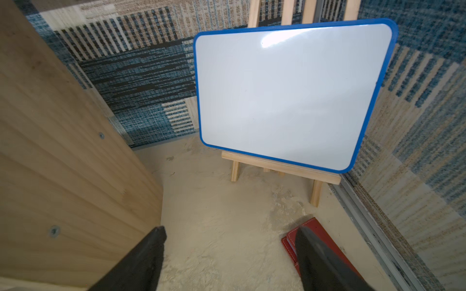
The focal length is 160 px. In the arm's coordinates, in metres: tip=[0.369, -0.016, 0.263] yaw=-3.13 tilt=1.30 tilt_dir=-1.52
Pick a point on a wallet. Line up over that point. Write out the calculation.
Wallet: at (289, 247)
Going straight down, the gripper lands: below the image
Gap right in the image ≈ 0.072 m
Gap up in the image ≈ 0.062 m
Image right, in the arm's axes = (cos(yaw), sin(yaw)) = (cos(-3.13), sin(-3.13)) = (-1.000, -0.012)
Image up, in the arm's axes = (-sin(yaw), cos(yaw)) = (0.012, -1.000)
Move = gap right * image right + gap up * image up = 0.072 * (-1.000, -0.012) + 0.062 * (0.012, -1.000) = (-0.071, -0.063) m
Target = tip + move = (0.369, -0.016) + (-0.071, -0.063) = (0.298, -0.079) m
Length of the move = sqrt((-0.071)^2 + (-0.063)^2) = 0.095 m
Lined up before moving (within 0.02 m)? 0.095 >= 0.02, so no
